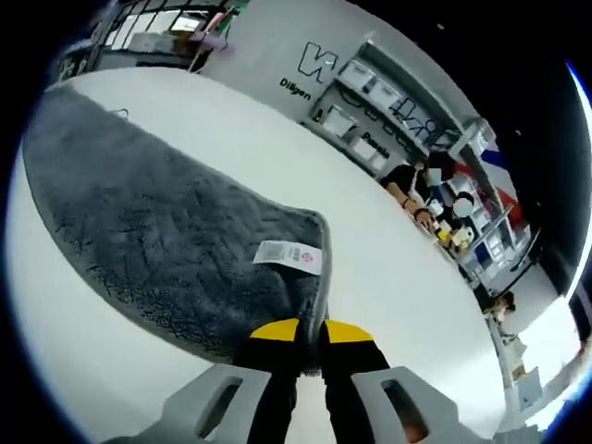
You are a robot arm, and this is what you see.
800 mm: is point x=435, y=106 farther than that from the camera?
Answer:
yes
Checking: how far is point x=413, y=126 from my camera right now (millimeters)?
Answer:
approx. 2024 mm
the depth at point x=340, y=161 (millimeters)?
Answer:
approx. 698 mm
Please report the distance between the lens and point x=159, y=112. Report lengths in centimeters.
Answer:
approx. 21.8 cm
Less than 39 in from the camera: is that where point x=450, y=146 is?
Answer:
no
